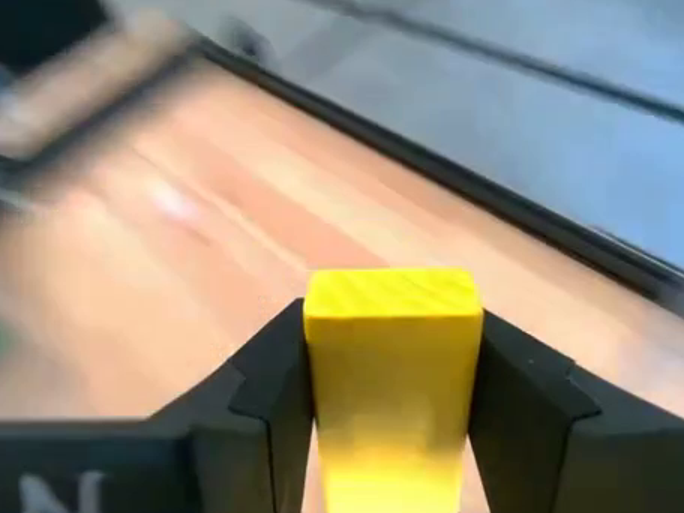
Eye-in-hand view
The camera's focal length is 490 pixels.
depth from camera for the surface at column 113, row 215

about 20.2 in

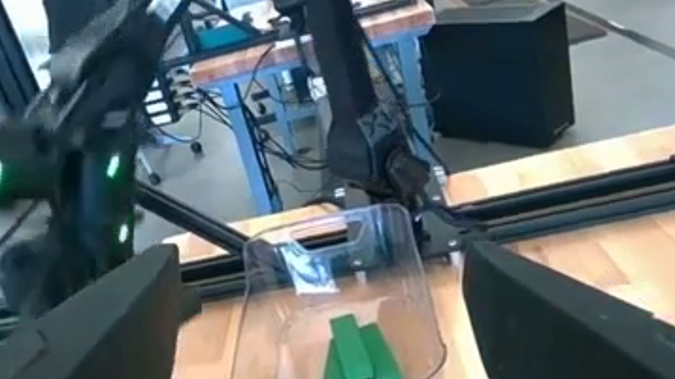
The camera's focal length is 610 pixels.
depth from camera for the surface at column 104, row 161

about 17.2 in

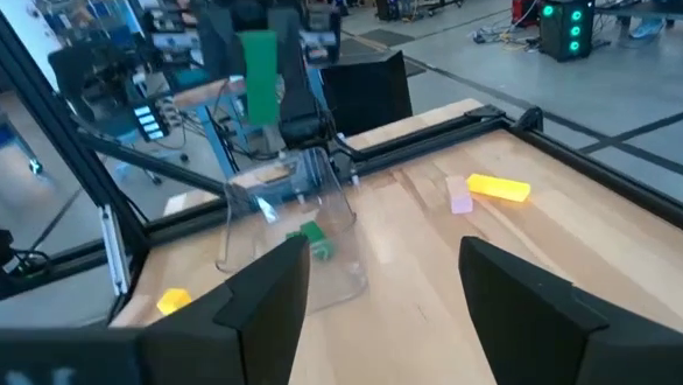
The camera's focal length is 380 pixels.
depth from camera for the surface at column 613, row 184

about 19.8 in

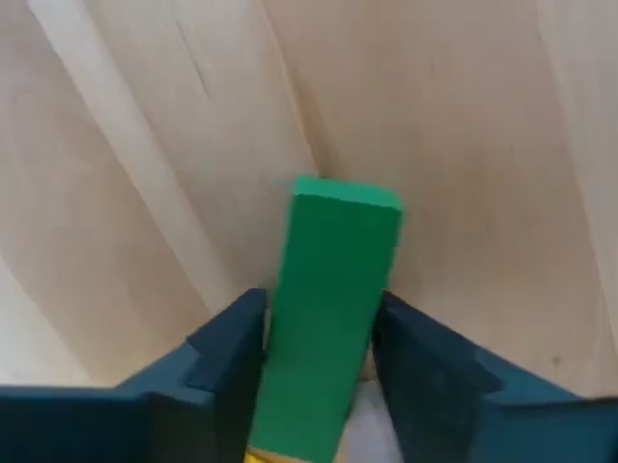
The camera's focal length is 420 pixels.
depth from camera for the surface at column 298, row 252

about 3.3 in

